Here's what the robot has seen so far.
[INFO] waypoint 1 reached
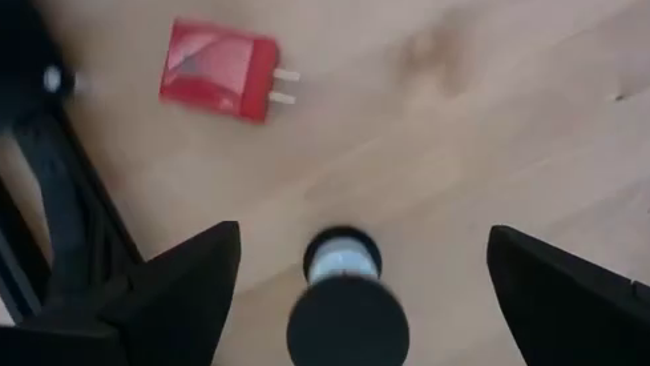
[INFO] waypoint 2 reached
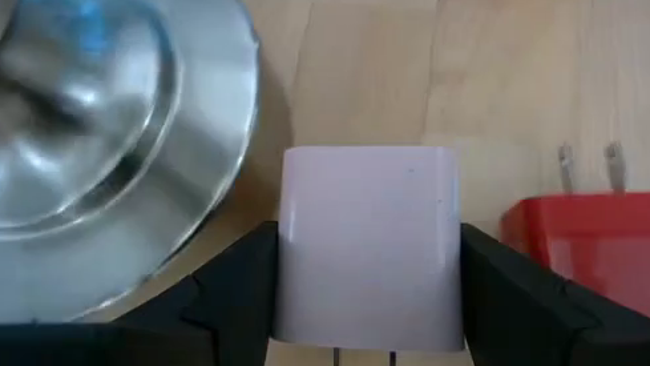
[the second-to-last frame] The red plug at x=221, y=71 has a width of 5.9cm.
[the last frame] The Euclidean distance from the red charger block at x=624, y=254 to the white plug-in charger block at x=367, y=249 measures 5.9cm.
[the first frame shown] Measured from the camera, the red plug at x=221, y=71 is 23.1cm away.
